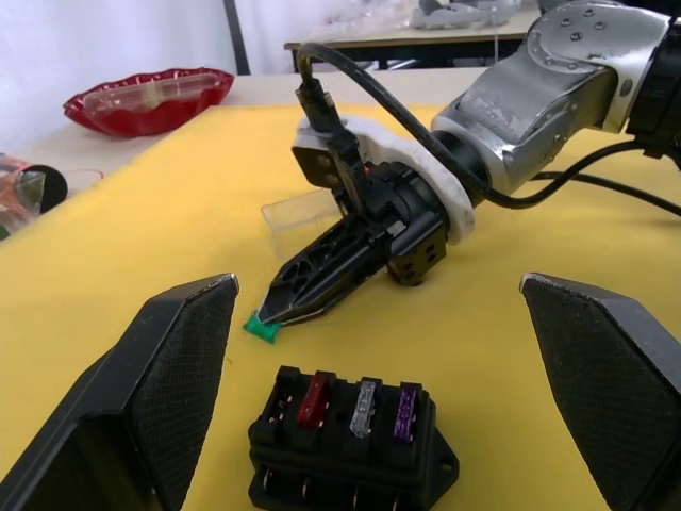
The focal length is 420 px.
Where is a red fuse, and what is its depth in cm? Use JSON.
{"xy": [311, 400], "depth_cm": 15.1}
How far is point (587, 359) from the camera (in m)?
0.07
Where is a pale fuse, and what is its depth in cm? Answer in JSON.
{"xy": [365, 405], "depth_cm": 14.7}
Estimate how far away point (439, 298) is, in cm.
23.3
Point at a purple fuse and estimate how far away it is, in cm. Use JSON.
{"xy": [404, 409], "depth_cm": 14.4}
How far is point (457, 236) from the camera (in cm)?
22.6
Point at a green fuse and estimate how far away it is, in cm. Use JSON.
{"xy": [259, 326], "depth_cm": 22.2}
